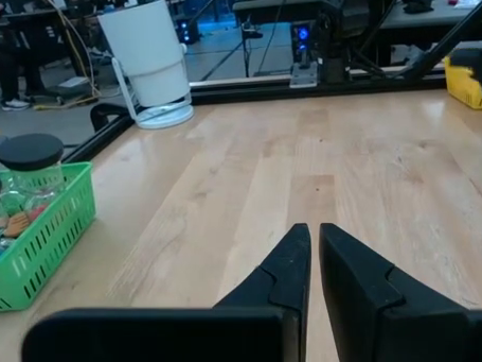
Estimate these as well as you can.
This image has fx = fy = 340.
Would packing the jar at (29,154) away shrink the tally of items right of the gripper in the camera's view?
A) no
B) yes
=> A) no
Swinging the camera left or right would put the jar farther from the centre of view. Which is it?
A) right
B) left
=> A) right
